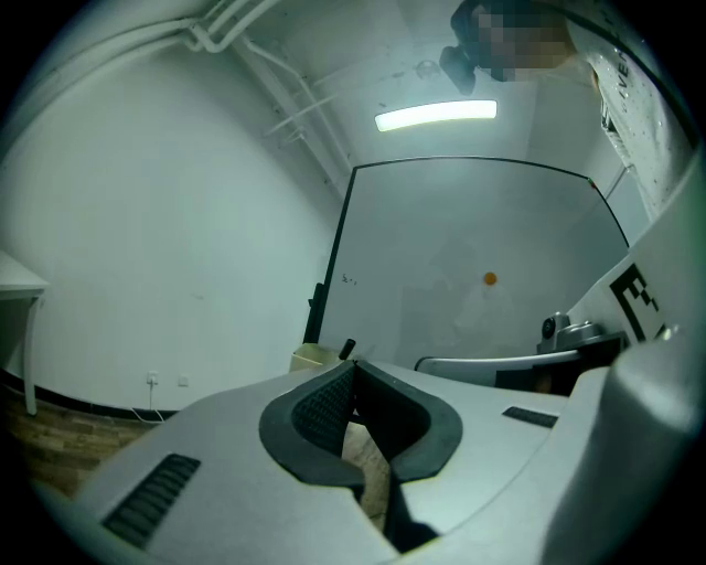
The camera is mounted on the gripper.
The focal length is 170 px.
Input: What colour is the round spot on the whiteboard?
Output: Orange
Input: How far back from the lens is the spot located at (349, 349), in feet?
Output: Along the camera's viewing axis, the spot located at (349, 349) is 1.0 feet out.
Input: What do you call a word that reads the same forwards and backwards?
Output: A palindrome
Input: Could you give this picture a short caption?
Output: Gripper's view of a whiteboard room
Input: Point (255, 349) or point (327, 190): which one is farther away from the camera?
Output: For point (255, 349) versus point (327, 190), the deeper object is point (327, 190).
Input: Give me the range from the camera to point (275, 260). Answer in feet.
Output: Measured from the camera, point (275, 260) is 5.8 feet away.
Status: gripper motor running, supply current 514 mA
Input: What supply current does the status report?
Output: 514 mA
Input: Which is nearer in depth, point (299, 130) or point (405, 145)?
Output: Of the two, point (299, 130) and point (405, 145), the one nearest the camera is point (299, 130).
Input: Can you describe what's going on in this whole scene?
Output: A fisheye camera looks past a gripper with dark, textured jaws towards a large whiteboard in a plain, pale-walled room. A ceiling light glows above, with white pipes running overhead. A person with a blurred-out face leans in at the upper right.
